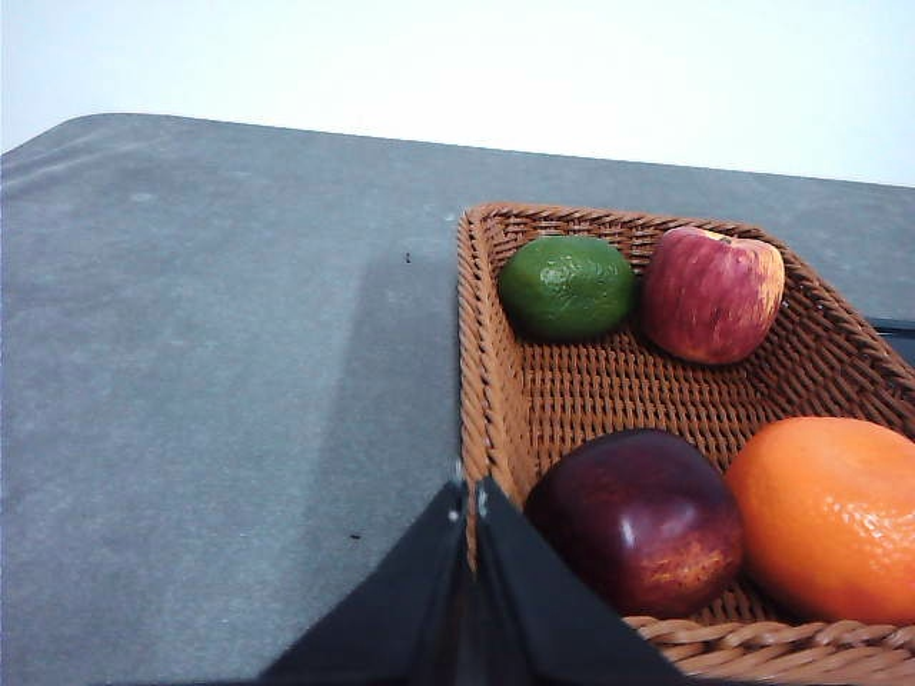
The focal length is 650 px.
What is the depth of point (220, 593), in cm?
22.9
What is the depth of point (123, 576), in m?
0.231
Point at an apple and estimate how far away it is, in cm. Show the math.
Location: (712, 286)
Endpoints: (644, 284), (777, 311)
Span in the image = sqrt((777 - 644)**2 + (311 - 284)**2) = 136 px
True span ~ 6.8 cm
Depth = focal length * true span / span in the image = 650 * 6.8 / 136 = 32.5 cm
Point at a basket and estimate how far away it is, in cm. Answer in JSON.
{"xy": [535, 399], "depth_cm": 32.1}
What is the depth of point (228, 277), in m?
0.415
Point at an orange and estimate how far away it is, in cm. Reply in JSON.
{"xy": [821, 485], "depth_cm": 21.1}
